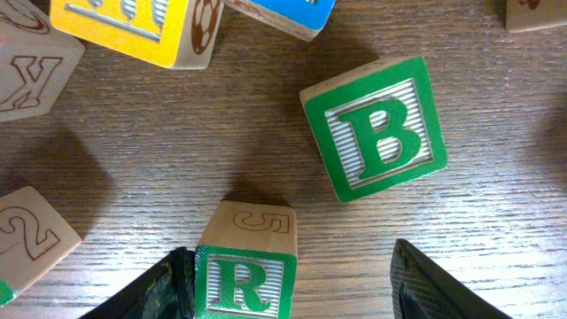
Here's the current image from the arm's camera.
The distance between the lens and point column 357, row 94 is 6.9 cm.
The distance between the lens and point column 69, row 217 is 11.7 cm.
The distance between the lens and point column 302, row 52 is 9.6 cm.
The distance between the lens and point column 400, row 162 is 7.4 cm.
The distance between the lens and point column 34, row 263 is 10.0 cm.
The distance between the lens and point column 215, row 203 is 11.3 cm.
